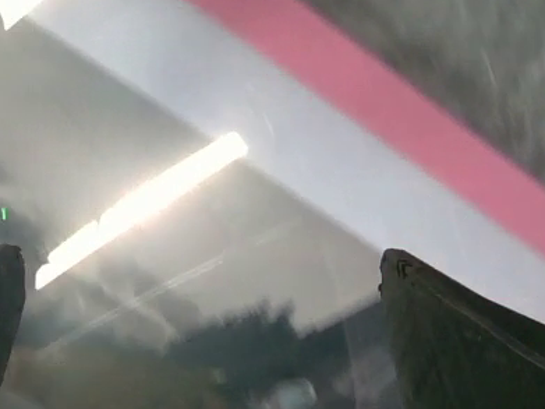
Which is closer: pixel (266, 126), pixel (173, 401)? Pixel (266, 126)
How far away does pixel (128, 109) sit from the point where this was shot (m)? Roughly 0.218 m
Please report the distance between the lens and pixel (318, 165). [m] Roughly 0.235 m
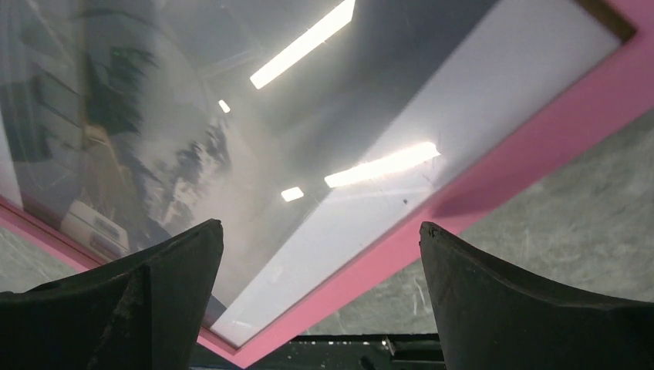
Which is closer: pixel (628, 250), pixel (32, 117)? Pixel (628, 250)
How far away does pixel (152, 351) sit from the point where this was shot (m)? Roughly 0.090 m
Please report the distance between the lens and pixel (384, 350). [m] Roughly 0.282 m
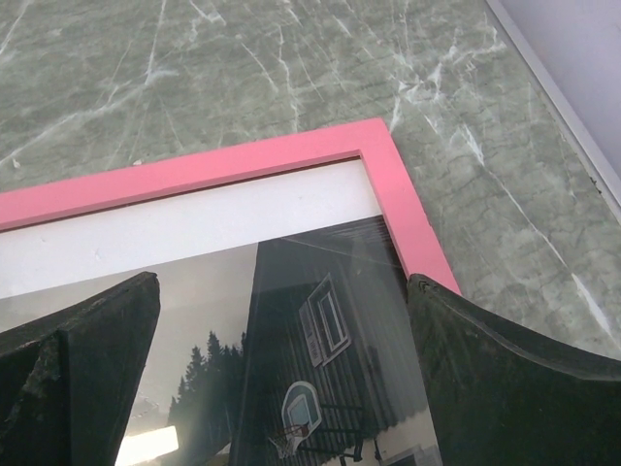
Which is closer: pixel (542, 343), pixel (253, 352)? Pixel (542, 343)
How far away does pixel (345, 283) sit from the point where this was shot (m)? Roughly 0.221 m
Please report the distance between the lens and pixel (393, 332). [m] Roughly 0.209 m
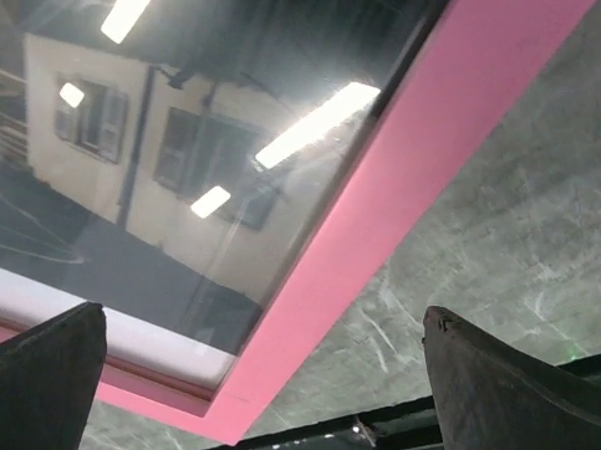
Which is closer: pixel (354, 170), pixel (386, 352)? Pixel (354, 170)
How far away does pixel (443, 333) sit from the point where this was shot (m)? Roughly 0.128 m
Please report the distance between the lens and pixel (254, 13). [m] Roughly 0.123 m
